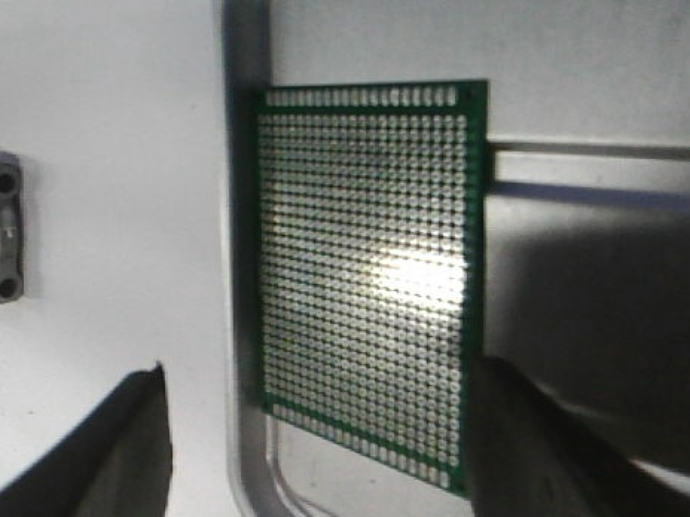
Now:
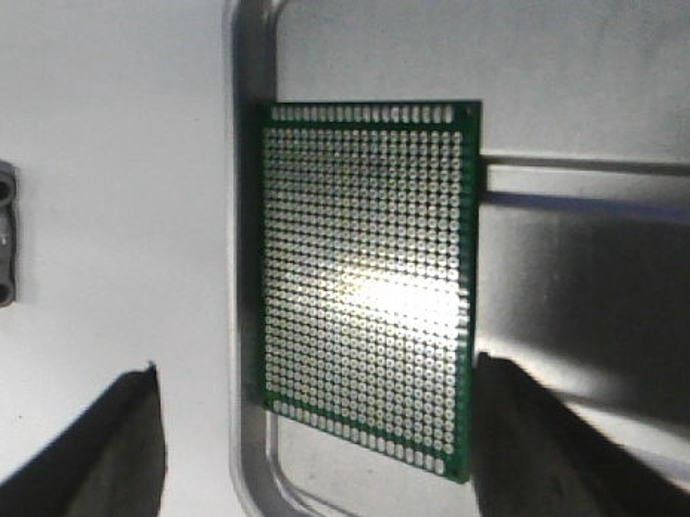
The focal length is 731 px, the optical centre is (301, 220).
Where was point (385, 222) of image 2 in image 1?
[385, 215]
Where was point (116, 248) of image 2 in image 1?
[117, 242]
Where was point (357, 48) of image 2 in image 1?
[354, 24]
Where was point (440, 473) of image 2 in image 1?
[445, 486]
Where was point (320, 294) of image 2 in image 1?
[318, 293]
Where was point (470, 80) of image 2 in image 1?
[476, 57]
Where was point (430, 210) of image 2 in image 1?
[432, 202]
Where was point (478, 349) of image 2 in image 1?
[485, 355]
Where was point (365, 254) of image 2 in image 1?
[364, 250]
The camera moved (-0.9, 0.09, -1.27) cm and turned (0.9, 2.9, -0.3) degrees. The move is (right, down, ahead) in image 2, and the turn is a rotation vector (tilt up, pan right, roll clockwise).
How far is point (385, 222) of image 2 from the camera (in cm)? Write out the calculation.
In image 1: (385, 215)
Lens distortion: small
Without the rotation = (385, 215) rotated by (-0.9, -2.9, 0.3) degrees = (348, 227)
Disparity in x = 348 - 385 = -37 px
Pixels from centre = 348 - 301 = 47 px
Depth = (focal length · move right - pixels from centre · move ahead) / disparity = (731 · (-0.9) - 47 · (-1.27)) / (-37) = (-657.9 - (-59.69)) / (-37) = -598.21 / (-37) = 16.2 cm
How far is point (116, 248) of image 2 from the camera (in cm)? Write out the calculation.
In image 1: (117, 242)
Lens distortion: small
Without the rotation = (117, 242) rotated by (-0.9, -2.9, 0.3) degrees = (77, 253)
Disparity in x = 77 - 116 = -39 px
Pixels from centre = 77 - 301 = -224 px
Depth = (focal length · move right - pixels from centre · move ahead) / disparity = (731 · (-0.9) - (-224) · (-1.27)) / (-39) = (-657.9 - 284.48) / (-39) = -942.38 / (-39) = 24.2 cm
